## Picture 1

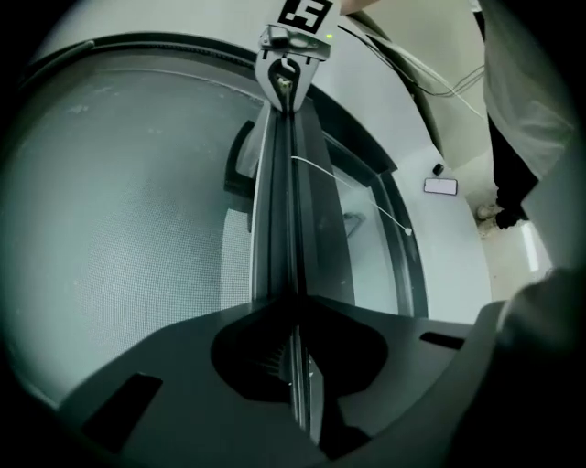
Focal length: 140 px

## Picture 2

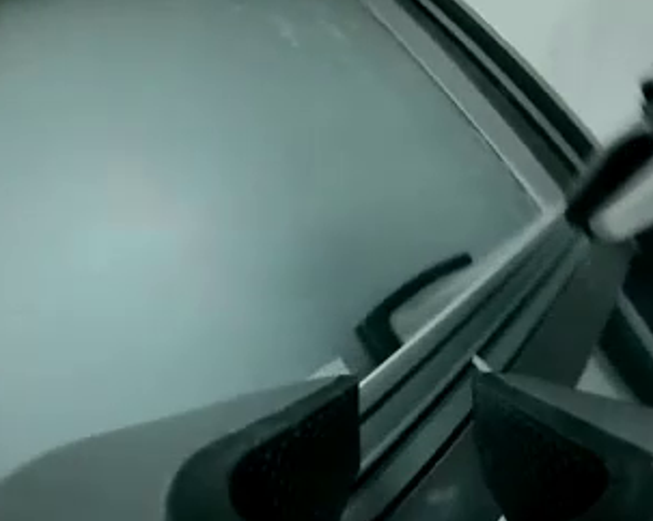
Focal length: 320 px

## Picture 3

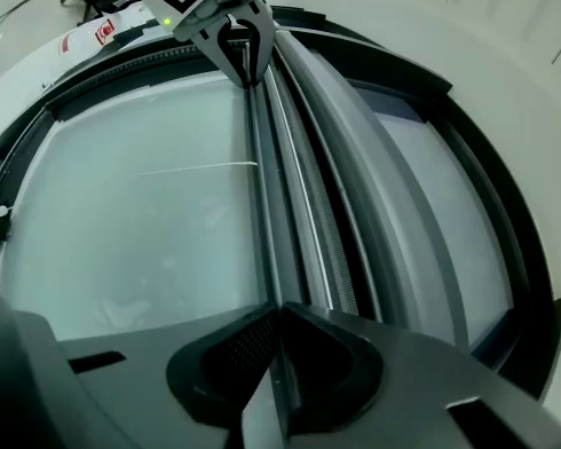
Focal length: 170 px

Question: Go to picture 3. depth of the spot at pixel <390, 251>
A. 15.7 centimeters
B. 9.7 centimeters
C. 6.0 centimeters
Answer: B.

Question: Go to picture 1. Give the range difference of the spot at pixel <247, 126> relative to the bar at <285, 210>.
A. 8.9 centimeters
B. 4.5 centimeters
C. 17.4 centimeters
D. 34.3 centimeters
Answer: B.

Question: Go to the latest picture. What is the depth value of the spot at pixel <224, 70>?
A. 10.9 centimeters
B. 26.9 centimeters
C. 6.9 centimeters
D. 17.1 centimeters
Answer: D.

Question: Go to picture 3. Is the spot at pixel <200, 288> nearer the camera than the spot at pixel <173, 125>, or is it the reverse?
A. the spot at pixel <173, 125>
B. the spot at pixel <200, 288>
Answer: B.

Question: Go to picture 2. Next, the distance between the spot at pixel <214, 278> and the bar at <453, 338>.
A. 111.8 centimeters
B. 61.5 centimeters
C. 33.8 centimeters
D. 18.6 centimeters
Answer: D.

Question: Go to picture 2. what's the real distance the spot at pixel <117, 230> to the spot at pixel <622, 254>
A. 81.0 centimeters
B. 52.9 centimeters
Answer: B.

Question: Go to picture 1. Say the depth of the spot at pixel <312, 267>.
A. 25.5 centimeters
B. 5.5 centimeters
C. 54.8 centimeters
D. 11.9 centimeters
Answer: D.

